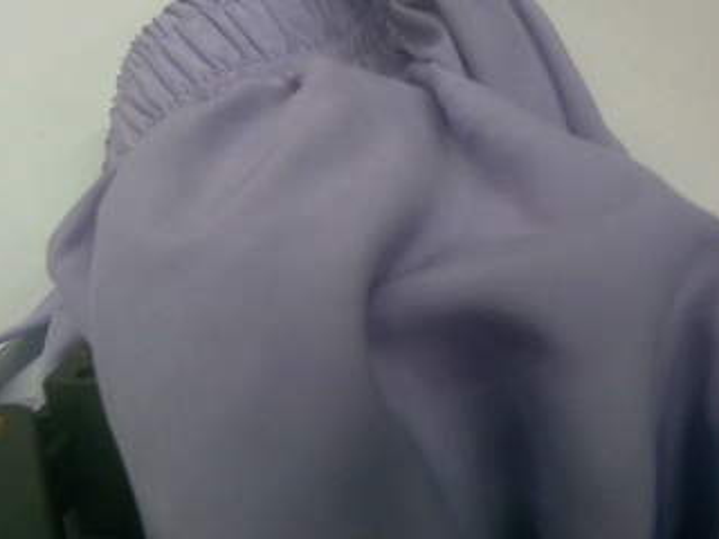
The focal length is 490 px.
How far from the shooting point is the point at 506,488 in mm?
69

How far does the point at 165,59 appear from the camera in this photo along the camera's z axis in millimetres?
125

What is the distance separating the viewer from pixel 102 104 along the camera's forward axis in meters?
0.16

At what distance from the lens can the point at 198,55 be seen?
127mm

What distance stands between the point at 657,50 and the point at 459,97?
89 millimetres

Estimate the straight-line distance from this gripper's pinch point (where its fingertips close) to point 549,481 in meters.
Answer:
0.05

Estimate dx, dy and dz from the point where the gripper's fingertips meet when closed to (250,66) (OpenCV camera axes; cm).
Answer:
(-4.0, -6.4, 2.1)

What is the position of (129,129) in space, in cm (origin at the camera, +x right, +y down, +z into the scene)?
(-6.1, -3.7, 12.9)

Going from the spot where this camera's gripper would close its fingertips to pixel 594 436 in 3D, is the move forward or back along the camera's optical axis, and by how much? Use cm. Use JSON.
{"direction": "back", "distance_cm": 4.6}

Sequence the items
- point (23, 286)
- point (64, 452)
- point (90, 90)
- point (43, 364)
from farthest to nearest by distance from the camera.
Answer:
point (90, 90) > point (23, 286) > point (43, 364) > point (64, 452)

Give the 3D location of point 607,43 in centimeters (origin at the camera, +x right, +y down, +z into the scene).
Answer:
(9.0, -8.2, 17.6)

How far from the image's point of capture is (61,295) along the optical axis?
0.307 ft

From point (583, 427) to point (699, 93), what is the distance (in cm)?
15.3

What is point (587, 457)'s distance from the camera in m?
0.07

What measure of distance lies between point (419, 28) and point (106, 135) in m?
0.11

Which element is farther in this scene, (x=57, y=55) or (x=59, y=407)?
(x=57, y=55)

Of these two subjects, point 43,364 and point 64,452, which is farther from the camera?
point 43,364

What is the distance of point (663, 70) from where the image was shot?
170mm

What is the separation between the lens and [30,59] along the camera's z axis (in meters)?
0.17

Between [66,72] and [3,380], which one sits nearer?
[3,380]

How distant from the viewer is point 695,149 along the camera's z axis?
0.15 meters

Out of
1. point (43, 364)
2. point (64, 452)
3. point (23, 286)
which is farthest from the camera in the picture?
point (23, 286)

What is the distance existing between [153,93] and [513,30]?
12.0cm

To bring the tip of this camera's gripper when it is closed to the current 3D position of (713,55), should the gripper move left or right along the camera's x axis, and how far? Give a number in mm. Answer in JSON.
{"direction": "right", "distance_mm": 118}

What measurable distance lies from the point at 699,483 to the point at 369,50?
147 mm

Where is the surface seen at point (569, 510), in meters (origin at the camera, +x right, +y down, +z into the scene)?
(0.028, 0.033, 0.065)
